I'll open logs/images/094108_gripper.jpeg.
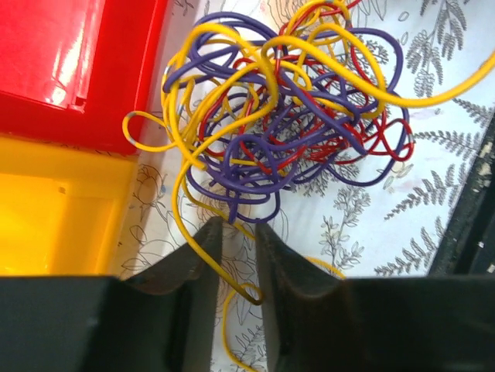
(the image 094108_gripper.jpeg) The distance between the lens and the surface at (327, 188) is 15.3 cm.
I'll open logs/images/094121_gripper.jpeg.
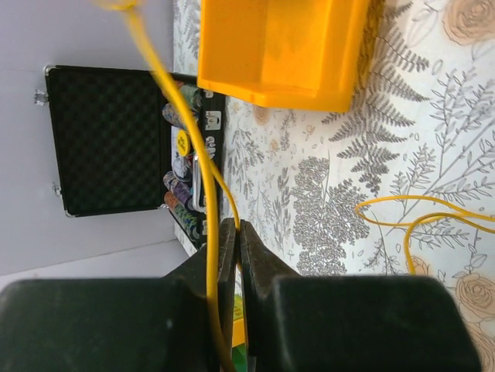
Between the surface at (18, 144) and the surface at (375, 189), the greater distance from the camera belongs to the surface at (18, 144).
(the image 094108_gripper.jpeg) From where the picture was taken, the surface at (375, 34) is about 13.3 cm away.
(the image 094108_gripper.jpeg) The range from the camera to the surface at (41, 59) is 13.6 cm.
